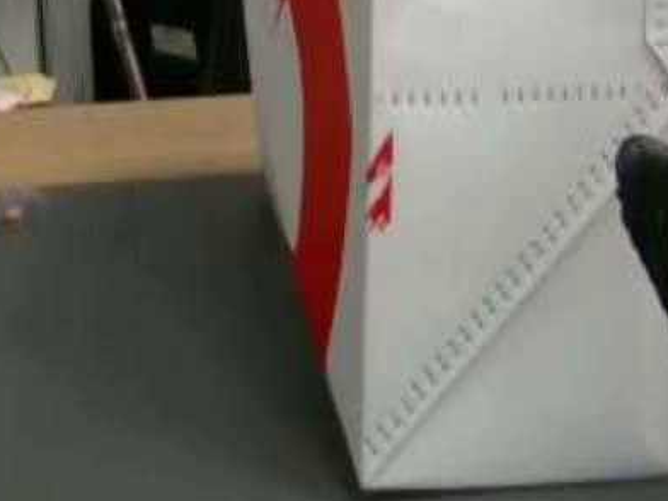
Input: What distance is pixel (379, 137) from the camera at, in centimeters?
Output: 24.4 cm
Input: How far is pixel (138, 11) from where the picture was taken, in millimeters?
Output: 2605 mm
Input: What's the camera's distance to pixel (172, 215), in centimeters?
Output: 50.6 cm
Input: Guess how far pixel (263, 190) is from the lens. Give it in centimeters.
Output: 54.0 cm
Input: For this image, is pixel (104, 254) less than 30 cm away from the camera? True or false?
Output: false
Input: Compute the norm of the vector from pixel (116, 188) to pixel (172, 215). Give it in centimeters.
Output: 6.9 cm
